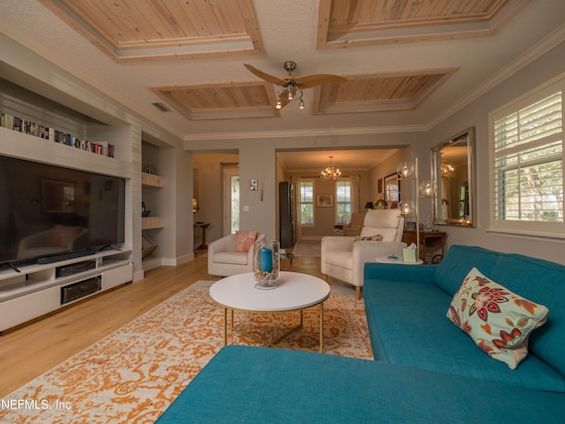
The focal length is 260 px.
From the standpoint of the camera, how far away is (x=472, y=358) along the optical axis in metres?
0.99

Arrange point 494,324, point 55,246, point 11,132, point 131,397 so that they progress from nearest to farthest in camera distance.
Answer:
point 494,324, point 131,397, point 11,132, point 55,246

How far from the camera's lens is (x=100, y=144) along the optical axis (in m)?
3.19

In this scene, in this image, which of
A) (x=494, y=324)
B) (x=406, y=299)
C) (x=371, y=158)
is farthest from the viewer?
(x=371, y=158)

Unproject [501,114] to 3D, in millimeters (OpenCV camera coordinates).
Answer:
(2356, -1046, 2780)

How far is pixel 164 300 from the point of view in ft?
9.17

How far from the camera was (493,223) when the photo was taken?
291 centimetres

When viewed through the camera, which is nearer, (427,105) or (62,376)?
(62,376)

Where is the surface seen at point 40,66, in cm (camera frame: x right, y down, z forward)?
(-221, -133, 230)

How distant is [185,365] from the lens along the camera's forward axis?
1593 millimetres

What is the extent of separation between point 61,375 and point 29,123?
2.24 metres

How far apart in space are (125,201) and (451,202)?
456cm

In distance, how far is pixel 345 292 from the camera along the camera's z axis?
10.2 ft

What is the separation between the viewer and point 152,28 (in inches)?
86.9

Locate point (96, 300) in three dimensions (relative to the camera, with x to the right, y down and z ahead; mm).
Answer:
(-2048, 974, 2788)

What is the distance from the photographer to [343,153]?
21.6 feet

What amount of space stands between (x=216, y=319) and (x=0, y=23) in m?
2.93

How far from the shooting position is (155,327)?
2124 mm

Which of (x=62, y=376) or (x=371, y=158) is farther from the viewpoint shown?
(x=371, y=158)

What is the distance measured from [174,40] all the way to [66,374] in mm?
2723

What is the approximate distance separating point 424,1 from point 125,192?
150 inches

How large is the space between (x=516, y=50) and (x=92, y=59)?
404 centimetres
